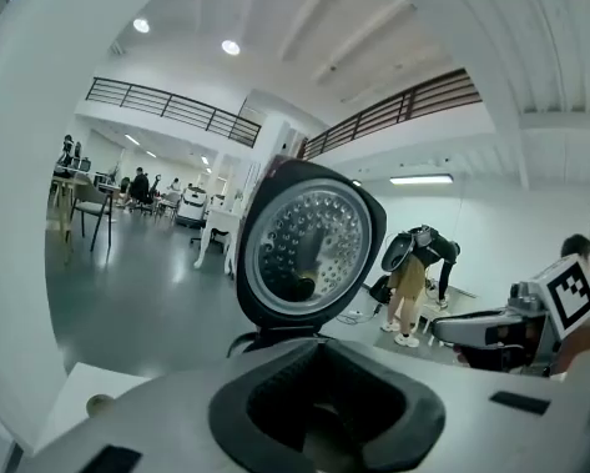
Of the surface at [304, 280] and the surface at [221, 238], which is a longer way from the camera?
the surface at [221, 238]

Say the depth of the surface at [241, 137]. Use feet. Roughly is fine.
17 feet

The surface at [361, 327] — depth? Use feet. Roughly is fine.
6 feet

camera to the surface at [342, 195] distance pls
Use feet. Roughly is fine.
1 foot

